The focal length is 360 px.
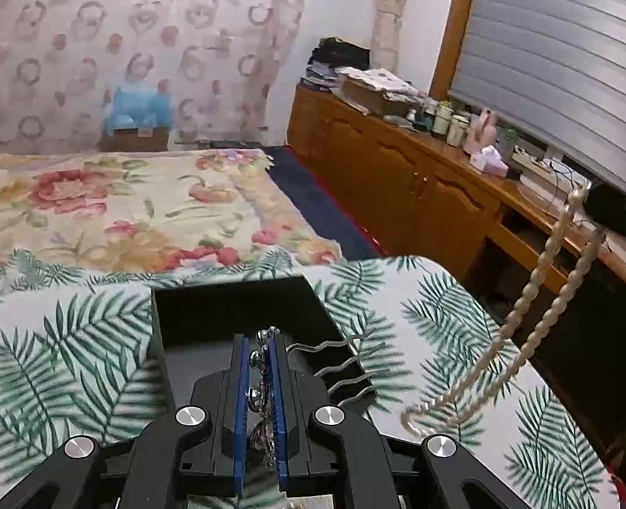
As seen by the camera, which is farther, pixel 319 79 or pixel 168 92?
pixel 319 79

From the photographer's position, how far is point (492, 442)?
0.273 meters

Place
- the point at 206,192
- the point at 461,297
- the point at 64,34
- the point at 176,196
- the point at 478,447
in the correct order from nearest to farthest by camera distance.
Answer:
the point at 478,447, the point at 461,297, the point at 176,196, the point at 206,192, the point at 64,34

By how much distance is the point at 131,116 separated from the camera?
1635 mm

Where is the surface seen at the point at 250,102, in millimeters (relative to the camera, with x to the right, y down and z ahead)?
(-354, -922, 2015)

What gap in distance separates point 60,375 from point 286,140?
2293 mm

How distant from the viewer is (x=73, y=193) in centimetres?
89.2

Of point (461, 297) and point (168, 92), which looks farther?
point (168, 92)

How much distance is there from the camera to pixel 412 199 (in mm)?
1544

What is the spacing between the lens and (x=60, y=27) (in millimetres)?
1201

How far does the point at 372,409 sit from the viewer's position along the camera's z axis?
0.277 metres

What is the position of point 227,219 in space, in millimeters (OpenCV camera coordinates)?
(-238, -98, 990)

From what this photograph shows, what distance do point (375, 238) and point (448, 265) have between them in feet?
1.444

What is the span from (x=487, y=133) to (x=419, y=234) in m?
0.573

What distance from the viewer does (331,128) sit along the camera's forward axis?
1.947 m

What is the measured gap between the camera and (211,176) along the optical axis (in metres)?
1.197

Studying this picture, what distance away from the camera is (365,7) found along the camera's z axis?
197.5 cm

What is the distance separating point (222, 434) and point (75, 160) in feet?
4.323

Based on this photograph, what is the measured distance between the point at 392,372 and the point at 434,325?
10.1 centimetres

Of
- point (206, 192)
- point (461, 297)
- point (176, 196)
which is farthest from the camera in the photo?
point (206, 192)

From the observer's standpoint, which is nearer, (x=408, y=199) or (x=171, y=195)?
(x=171, y=195)

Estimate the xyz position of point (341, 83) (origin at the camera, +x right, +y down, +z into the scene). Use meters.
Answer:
(0.183, -0.947, 1.854)

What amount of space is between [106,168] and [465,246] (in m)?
1.362
